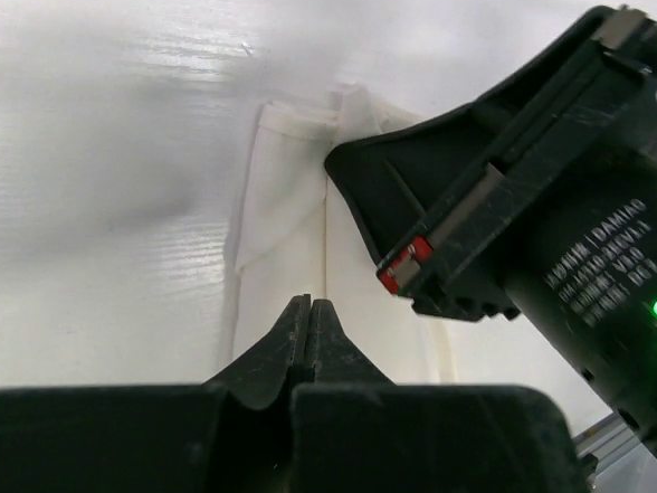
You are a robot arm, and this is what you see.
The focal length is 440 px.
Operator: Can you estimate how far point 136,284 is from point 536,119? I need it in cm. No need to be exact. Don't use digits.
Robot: sixteen centimetres
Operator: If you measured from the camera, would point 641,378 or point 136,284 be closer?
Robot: point 641,378
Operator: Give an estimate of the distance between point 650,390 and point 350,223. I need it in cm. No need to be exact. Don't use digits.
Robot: sixteen centimetres
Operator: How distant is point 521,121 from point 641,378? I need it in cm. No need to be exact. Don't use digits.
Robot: seven centimetres
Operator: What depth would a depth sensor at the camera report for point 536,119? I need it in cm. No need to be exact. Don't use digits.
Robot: twelve centimetres
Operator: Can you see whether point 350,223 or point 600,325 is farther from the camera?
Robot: point 350,223
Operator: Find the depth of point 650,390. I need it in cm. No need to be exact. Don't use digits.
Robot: ten centimetres
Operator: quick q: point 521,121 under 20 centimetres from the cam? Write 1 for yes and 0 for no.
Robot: 1
